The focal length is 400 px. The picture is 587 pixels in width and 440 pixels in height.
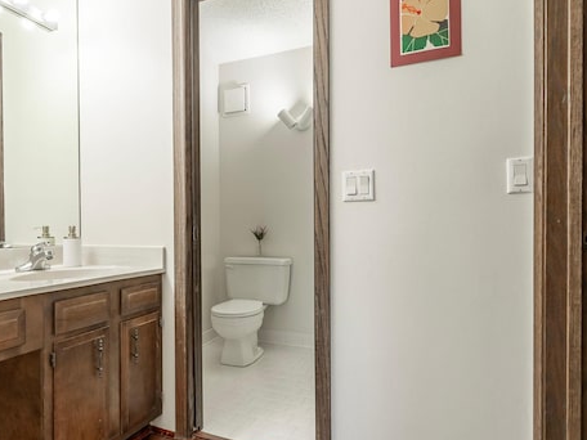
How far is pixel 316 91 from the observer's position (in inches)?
63.1

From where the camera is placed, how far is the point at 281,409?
2.04 m

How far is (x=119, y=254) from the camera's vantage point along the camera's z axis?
194cm

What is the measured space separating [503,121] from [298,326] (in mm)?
1597

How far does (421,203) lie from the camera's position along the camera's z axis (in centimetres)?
148

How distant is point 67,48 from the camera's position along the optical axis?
6.68 feet

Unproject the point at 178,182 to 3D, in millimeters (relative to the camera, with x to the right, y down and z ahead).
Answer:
(-547, -178, 1828)

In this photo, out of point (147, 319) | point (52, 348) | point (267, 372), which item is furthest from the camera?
point (267, 372)

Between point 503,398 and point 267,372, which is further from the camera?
point 267,372

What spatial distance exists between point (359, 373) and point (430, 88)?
1.08m

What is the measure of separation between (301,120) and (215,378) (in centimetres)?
160

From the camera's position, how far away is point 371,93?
5.05ft

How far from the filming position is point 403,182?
150 cm

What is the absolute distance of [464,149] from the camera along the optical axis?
1433mm

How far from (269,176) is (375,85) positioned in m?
1.00

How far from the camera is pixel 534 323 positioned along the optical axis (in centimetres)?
133

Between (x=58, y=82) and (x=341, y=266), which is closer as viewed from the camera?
(x=341, y=266)

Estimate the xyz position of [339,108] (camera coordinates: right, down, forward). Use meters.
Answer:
(0.17, -0.43, 1.58)

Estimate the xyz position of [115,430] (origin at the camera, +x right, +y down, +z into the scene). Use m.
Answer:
(-0.75, 0.88, 1.57)

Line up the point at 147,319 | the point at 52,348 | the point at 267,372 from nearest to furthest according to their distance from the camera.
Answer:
1. the point at 52,348
2. the point at 147,319
3. the point at 267,372

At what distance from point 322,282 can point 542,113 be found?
90 cm

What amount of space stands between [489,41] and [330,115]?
57 centimetres

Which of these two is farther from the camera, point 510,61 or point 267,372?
point 267,372
